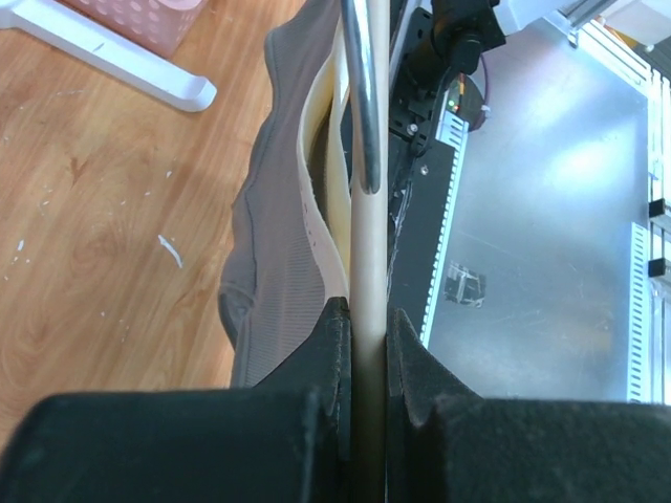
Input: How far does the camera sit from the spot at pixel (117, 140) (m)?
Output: 0.41
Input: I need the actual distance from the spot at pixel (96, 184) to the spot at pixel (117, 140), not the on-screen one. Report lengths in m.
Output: 0.04
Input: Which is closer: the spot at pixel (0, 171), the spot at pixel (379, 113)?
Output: spot at pixel (379, 113)
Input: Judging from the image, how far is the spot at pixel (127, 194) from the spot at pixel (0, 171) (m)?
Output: 0.09
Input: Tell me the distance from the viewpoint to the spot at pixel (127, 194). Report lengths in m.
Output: 0.41
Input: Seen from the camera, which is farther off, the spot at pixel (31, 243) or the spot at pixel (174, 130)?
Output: spot at pixel (174, 130)
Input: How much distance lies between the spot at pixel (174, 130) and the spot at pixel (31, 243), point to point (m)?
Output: 0.15
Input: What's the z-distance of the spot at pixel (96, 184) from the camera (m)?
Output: 0.40
